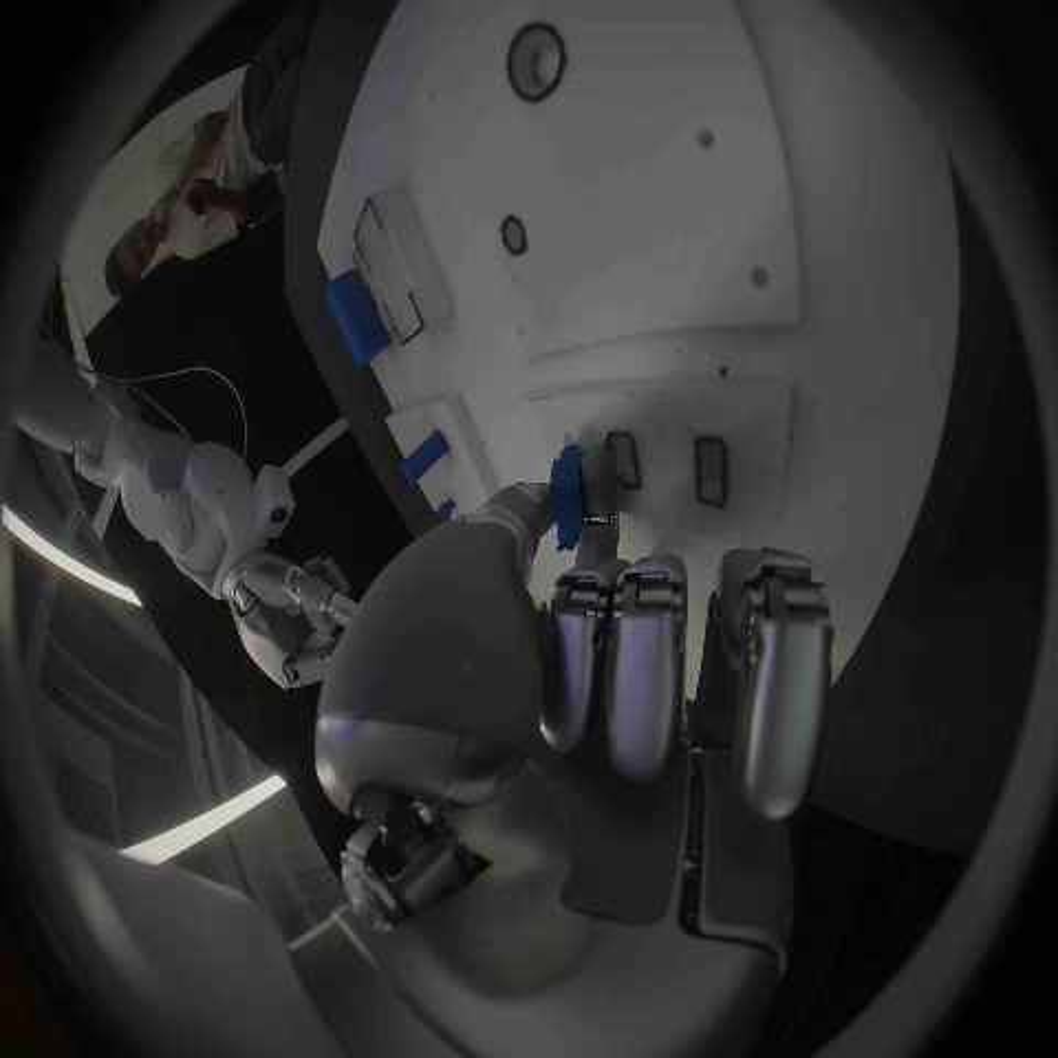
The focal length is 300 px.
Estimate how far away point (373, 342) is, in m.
0.18
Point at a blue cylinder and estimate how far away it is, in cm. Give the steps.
Location: (435, 446)
Endpoints: (405, 477), (443, 438)
Size in the image = sqrt((443 - 405)**2 + (477 - 438)**2) = 54 px
Physical size ~ 3.4 cm
Distance = focal length * physical size / size in the image = 300 * 3.4 / 54 = 18.9 cm
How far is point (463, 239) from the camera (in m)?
0.10
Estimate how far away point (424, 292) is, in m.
0.13
